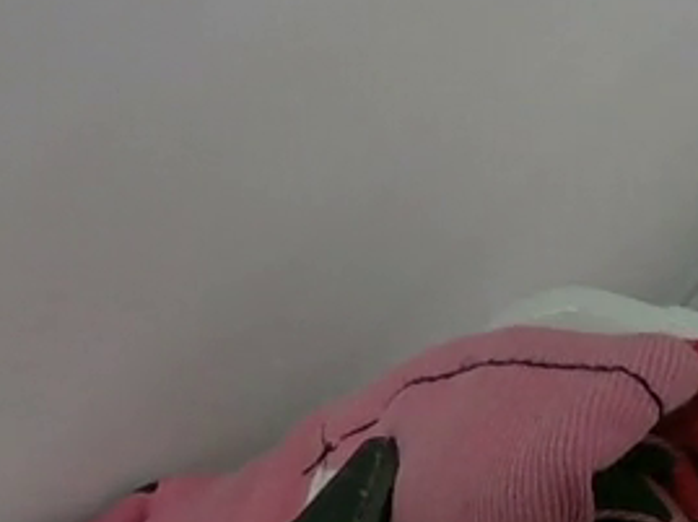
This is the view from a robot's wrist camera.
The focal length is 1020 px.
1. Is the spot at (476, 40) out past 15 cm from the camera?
Yes
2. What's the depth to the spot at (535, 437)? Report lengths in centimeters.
9.9
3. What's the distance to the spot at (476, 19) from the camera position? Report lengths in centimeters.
31.6
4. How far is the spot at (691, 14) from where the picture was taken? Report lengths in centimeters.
40.9
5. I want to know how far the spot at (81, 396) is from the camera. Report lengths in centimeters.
27.3
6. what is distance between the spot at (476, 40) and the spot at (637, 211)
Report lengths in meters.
0.173
